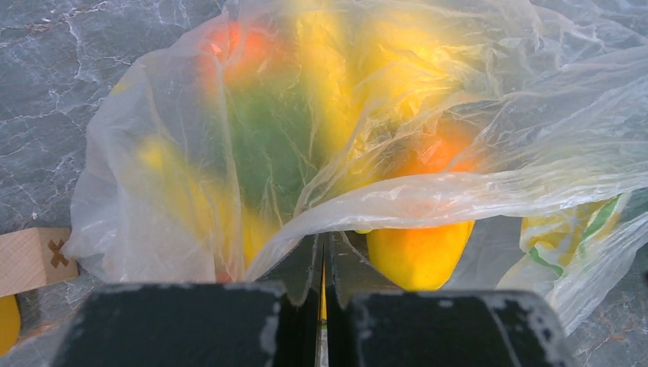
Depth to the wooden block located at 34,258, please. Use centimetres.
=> 16.5 cm
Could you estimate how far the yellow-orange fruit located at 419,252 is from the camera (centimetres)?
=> 18.2 cm
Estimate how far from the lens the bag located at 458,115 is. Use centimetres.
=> 20.1 cm
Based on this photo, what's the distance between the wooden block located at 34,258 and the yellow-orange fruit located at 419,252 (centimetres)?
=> 19.8 cm
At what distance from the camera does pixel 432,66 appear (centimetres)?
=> 20.7 cm
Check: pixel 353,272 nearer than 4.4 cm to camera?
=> Nope
